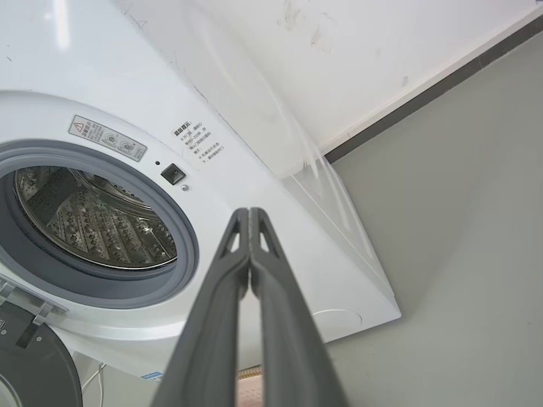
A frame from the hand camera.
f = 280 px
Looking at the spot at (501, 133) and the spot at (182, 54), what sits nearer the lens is the spot at (182, 54).
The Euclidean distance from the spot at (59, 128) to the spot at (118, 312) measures 38.2 cm.
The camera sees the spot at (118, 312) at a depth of 51.9 cm.
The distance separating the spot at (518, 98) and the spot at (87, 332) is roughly 110.1 cm.
